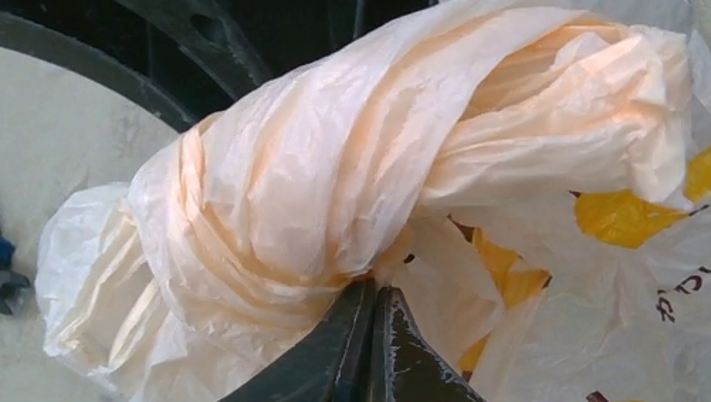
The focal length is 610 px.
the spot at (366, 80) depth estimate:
11.0 cm
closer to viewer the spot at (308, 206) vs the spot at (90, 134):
the spot at (308, 206)
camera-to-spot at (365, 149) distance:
10.9 cm
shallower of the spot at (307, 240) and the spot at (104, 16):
the spot at (307, 240)
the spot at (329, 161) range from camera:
10.9 cm
